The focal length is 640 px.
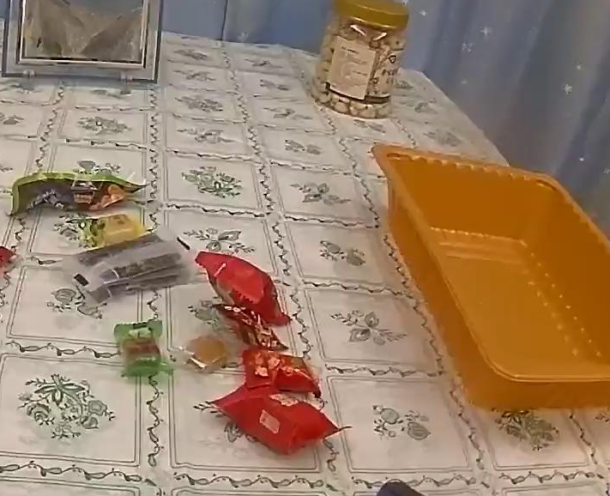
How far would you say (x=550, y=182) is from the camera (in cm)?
61.8

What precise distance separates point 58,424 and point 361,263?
284 mm

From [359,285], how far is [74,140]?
29.3 cm

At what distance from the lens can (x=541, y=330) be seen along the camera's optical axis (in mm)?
519

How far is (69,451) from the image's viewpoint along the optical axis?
0.31 meters

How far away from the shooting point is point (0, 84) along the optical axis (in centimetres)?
63.5

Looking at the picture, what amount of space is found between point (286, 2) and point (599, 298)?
2.283 feet

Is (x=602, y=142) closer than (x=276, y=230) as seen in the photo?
No

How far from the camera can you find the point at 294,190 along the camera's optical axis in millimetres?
589

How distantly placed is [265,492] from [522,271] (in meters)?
0.36

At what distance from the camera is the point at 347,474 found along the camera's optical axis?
0.35m

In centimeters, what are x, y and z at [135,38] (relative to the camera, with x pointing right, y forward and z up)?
(-17.9, 67.7, 23.9)

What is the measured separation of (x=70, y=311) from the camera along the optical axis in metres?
0.39

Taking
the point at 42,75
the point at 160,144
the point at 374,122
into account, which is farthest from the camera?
the point at 374,122

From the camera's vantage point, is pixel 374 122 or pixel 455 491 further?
pixel 374 122

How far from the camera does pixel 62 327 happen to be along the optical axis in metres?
0.38

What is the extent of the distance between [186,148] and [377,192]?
7.42 inches

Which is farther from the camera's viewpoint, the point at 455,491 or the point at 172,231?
the point at 172,231

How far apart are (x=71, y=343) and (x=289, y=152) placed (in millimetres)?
344

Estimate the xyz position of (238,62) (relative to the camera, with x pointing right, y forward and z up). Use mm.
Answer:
(-82, 852, 255)

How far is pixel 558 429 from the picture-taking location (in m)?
0.42

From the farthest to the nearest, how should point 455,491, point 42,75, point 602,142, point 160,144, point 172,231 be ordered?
point 602,142 → point 42,75 → point 160,144 → point 172,231 → point 455,491

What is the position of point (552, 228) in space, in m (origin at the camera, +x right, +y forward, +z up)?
(0.245, 0.601, 0.024)
